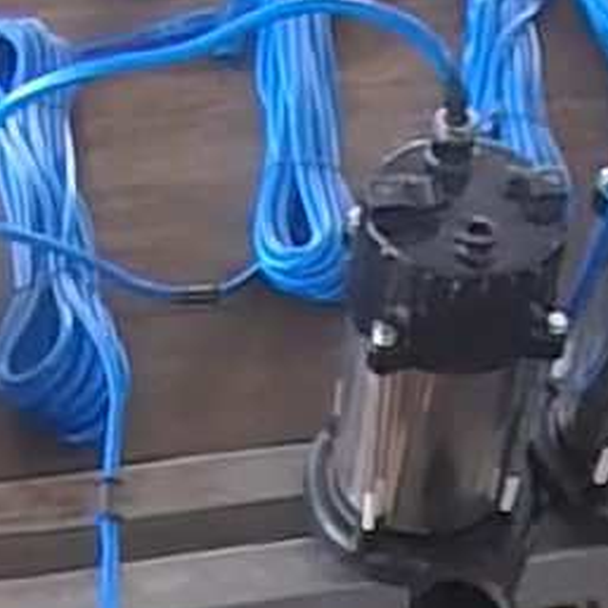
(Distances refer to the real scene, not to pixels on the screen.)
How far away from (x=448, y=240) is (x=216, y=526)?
253mm

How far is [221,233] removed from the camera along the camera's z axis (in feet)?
2.911

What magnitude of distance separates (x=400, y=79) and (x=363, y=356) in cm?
41.1

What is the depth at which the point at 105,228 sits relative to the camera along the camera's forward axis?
0.888 meters

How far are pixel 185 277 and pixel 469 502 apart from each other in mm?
258

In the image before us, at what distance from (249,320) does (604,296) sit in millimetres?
236

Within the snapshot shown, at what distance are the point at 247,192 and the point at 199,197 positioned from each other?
0.034 m

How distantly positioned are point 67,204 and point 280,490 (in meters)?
0.245

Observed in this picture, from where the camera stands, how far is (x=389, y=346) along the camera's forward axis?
0.579 m

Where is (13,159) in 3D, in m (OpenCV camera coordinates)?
(-0.186, -0.092, 0.869)

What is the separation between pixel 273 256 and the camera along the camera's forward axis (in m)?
0.805

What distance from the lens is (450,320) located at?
56.9cm

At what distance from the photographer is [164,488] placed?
0.746m

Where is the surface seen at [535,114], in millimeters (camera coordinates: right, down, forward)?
(150, -123, 896)

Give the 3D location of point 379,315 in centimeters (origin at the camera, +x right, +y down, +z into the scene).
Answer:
(3.2, 0.5, 58.0)

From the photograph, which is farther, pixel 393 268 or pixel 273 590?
pixel 273 590

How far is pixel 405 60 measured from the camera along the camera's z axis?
0.966 m

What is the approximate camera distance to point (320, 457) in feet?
2.398

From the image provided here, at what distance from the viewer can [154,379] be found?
2.665 ft
